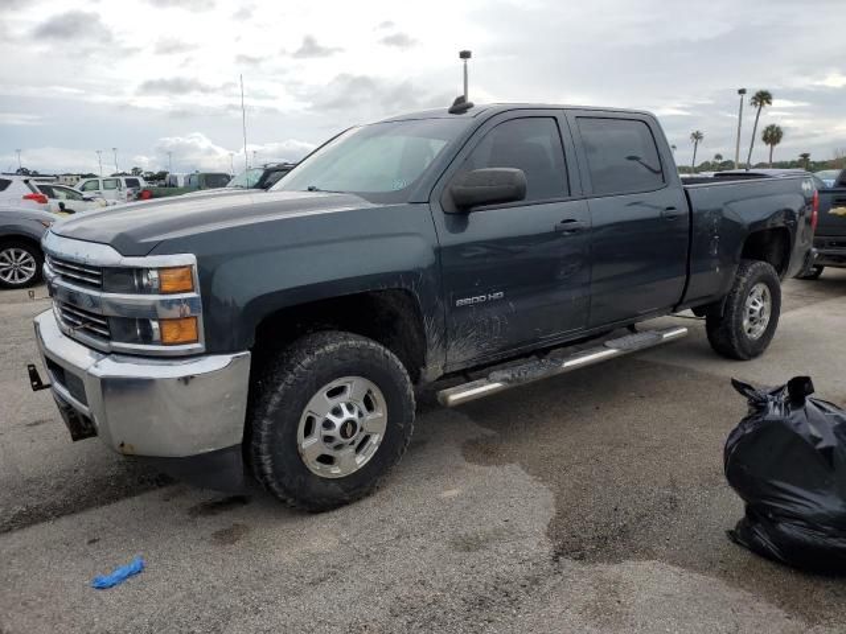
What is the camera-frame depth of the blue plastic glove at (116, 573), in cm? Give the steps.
Edge pixels: (92, 587), (145, 562)
Real span across the view ≈ 23.2 cm
Span in the image = √((145 - 92)² + (587 - 562)²) = 59 px
Focal length ≈ 710 px
Distance from the camera = focal length · real span / span in the image = 710 · 23.2 / 59 = 279.2 cm
